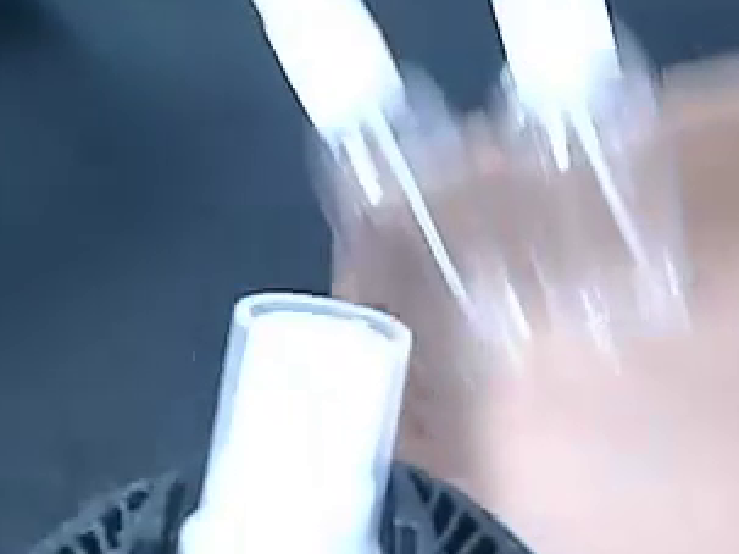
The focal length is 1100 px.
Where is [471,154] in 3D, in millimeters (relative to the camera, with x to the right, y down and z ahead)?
(26, -31, 285)

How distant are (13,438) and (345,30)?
20.9 centimetres

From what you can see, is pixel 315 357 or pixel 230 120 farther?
pixel 230 120

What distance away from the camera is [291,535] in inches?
4.24

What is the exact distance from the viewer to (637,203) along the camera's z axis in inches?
11.44

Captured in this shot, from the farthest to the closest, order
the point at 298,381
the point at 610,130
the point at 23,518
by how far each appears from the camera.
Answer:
1. the point at 23,518
2. the point at 610,130
3. the point at 298,381

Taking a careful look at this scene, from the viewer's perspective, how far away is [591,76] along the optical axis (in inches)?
10.09

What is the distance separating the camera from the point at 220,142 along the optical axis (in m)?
0.42

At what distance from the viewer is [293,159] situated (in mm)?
405

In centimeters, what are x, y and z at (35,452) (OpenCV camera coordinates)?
(-11.5, 6.0, 37.5)

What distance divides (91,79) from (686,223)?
0.25 m

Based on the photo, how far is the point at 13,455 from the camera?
37.8cm

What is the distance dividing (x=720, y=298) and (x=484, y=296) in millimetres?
68

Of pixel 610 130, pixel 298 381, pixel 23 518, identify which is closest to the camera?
pixel 298 381

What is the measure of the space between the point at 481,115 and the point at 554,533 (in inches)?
6.57

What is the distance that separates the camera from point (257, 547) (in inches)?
4.24

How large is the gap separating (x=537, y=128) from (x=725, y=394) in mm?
97

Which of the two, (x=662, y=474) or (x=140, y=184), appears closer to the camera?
(x=662, y=474)

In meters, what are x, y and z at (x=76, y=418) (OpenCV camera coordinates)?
(-0.101, 0.049, 0.378)

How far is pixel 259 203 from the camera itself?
15.70 inches

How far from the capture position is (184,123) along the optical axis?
433 mm

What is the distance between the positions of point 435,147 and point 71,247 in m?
0.20
